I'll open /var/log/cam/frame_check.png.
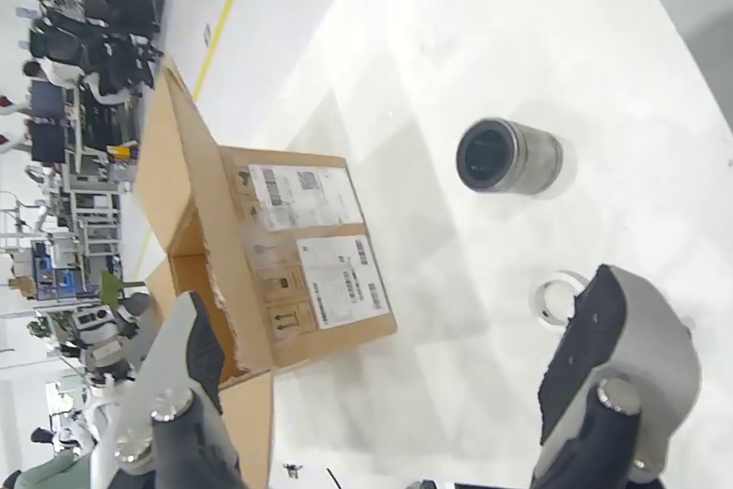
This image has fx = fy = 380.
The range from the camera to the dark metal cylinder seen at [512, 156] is 24.6 centimeters.
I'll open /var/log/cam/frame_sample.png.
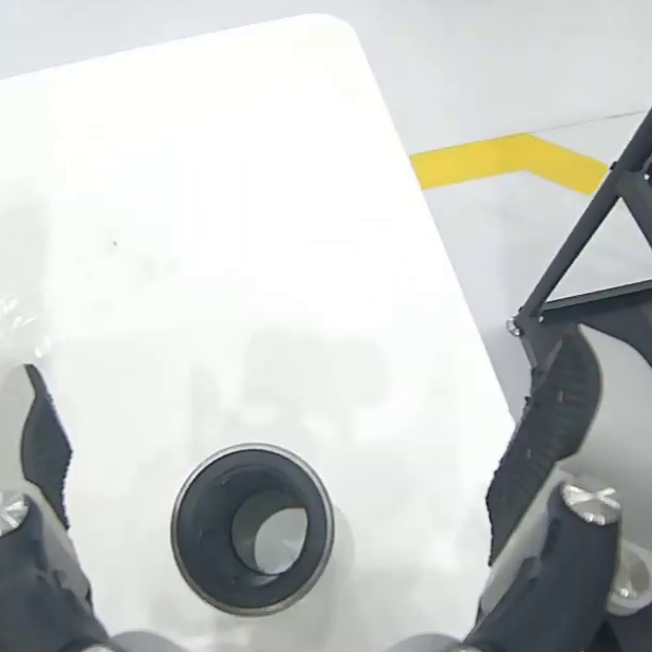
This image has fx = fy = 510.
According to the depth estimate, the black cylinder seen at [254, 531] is 21.0 centimeters from the camera.
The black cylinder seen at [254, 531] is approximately 4.9 centimeters in width.
